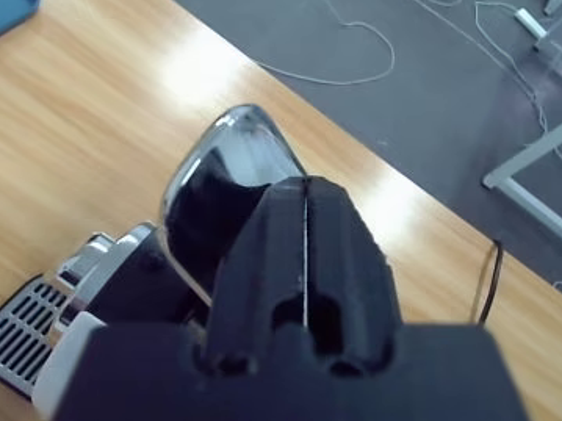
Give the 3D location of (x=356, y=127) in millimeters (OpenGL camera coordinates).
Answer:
(272, 300, -1679)

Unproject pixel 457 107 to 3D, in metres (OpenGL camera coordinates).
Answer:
(0.761, 0.444, -1.992)

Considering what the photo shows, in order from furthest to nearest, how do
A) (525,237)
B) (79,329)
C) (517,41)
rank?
(517,41), (525,237), (79,329)

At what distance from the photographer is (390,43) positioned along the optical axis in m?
2.025

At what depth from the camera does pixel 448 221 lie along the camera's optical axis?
548 millimetres

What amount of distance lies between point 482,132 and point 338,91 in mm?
703

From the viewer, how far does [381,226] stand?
505mm

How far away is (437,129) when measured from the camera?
73.37 inches

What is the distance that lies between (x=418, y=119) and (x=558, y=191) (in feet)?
2.379

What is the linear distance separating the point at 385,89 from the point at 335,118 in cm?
33.3

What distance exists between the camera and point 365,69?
186.6cm

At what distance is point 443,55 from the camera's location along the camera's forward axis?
2.145m

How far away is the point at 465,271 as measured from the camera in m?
0.520

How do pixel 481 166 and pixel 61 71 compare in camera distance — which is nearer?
pixel 61 71

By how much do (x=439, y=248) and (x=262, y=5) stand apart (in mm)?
1547

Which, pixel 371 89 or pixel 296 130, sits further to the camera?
pixel 371 89

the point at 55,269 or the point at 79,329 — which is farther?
the point at 55,269

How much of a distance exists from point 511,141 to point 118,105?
1.974 meters

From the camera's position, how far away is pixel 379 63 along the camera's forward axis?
1.920 metres

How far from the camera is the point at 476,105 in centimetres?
205.7

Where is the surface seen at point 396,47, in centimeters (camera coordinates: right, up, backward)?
(50.4, 70.8, -202.2)

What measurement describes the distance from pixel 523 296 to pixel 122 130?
0.476m

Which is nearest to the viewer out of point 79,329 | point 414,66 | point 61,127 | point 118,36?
point 79,329
